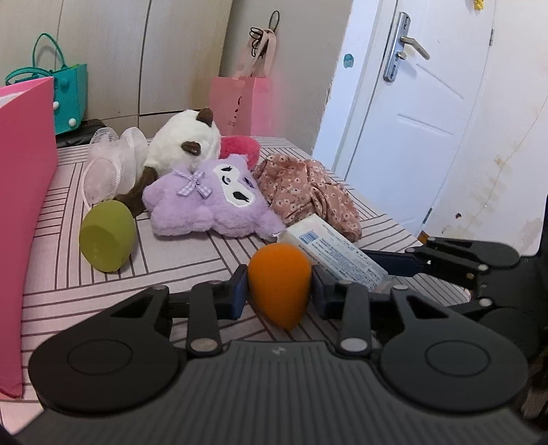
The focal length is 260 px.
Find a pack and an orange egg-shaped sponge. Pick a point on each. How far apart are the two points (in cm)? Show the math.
Pack: pixel (336, 253), depth ≈ 17.5 cm
Orange egg-shaped sponge: pixel (279, 284), depth ≈ 13.3 cm
Difference in the image plane ≈ 4.1 cm
Depth difference = 17.5 - 13.3 = 4.2 cm
Distance = sqrt(difference in the image plane^2 + depth difference^2) = sqrt(4.1^2 + 4.2^2) = 5.9 cm
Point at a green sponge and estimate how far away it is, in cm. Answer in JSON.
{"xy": [106, 236], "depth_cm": 13.1}
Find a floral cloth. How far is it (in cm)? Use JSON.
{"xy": [308, 192], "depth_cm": 21.3}
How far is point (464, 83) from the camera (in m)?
0.779
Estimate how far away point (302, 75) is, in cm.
61.2
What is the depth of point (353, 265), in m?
0.171
